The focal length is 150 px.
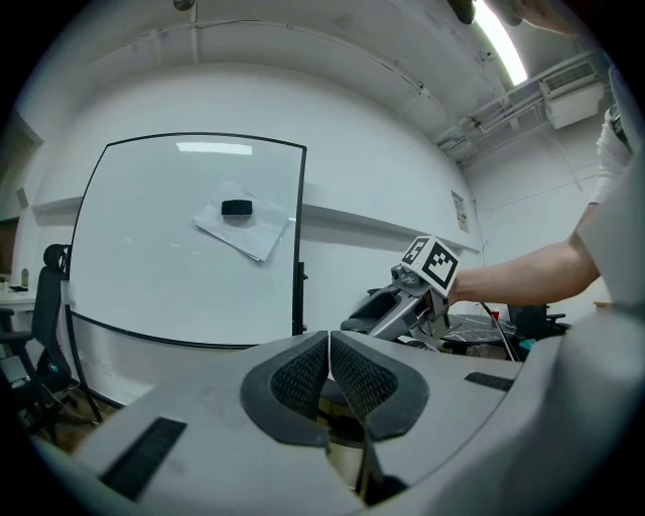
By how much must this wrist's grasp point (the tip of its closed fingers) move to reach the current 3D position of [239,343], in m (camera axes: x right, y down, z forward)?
(-0.304, 0.243, 0.339)

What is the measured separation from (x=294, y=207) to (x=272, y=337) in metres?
0.501

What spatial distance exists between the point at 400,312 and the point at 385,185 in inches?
43.10

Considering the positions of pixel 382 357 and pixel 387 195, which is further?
pixel 387 195

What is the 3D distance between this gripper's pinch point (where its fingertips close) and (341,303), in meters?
0.860

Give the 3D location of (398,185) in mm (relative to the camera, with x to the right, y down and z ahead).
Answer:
(590, -578, 1082)

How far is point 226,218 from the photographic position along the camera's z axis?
1.570ft

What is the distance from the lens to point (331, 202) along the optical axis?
32.54 inches

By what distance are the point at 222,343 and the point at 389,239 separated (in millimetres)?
1210

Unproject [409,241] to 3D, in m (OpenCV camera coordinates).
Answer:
(0.750, -0.148, 1.241)

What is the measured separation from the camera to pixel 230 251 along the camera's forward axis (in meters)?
0.476

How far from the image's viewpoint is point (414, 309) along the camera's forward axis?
19.0cm

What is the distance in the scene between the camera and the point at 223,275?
1.507 ft

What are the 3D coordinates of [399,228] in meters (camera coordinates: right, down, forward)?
(0.559, -0.224, 1.062)

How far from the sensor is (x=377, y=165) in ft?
3.367

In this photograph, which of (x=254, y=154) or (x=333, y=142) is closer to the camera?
(x=254, y=154)

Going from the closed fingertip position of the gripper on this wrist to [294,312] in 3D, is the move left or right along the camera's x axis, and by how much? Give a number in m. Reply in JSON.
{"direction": "left", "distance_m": 0.118}

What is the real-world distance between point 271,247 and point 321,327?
23.21 inches

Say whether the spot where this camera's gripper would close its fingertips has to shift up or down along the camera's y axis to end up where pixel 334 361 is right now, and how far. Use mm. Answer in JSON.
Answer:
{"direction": "down", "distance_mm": 20}

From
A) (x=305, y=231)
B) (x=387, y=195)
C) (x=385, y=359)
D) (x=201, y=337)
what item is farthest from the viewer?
(x=387, y=195)

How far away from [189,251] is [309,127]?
3.404ft

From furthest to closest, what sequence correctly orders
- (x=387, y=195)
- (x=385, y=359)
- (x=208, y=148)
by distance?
1. (x=387, y=195)
2. (x=208, y=148)
3. (x=385, y=359)

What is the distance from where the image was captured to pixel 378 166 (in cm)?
102.7

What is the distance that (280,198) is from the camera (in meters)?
0.565

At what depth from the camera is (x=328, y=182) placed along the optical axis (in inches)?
32.96

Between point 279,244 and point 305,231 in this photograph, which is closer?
point 279,244

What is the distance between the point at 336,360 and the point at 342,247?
35.52 inches
